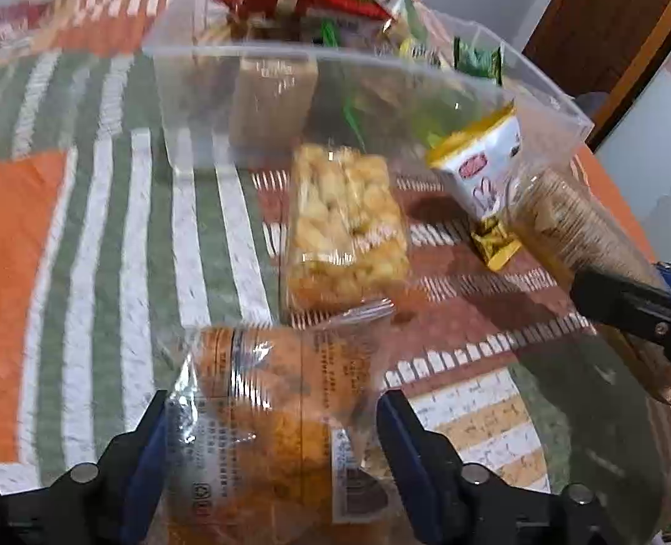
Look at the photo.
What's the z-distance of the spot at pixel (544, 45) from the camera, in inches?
It's 66.1 inches away.
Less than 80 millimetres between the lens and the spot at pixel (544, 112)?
no
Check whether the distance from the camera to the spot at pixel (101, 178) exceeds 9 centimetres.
yes
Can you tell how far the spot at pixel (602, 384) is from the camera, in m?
Around 0.167 metres.
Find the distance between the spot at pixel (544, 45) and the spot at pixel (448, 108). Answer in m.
Roughly 2.261 metres.
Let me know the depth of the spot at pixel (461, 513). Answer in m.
Somewhere near 0.065 metres.
